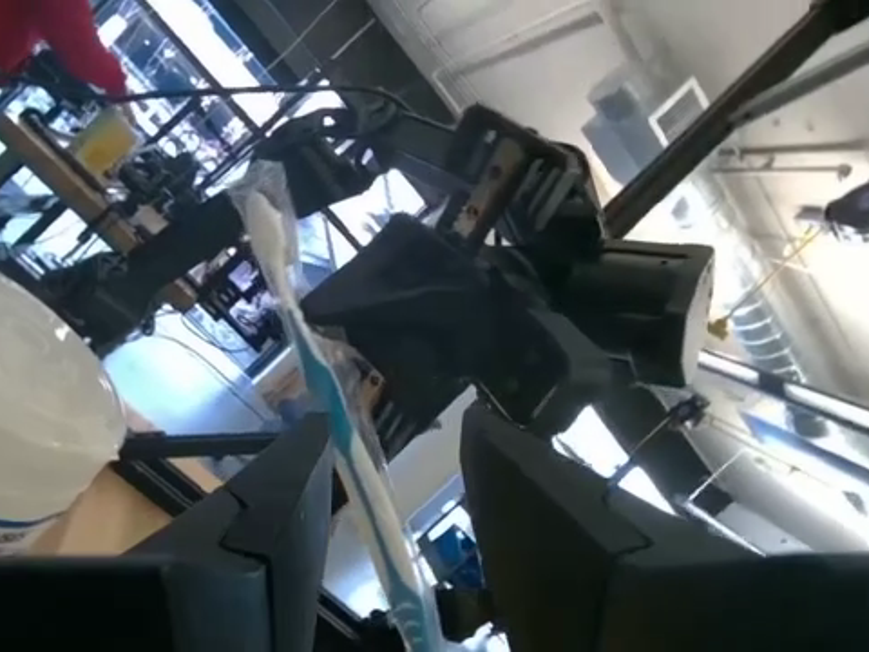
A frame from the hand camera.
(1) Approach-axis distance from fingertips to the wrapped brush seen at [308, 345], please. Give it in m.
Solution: 0.106 metres more.
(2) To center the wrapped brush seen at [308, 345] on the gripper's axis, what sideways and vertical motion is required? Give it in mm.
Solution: It's 26 millimetres to the left and 23 millimetres down.
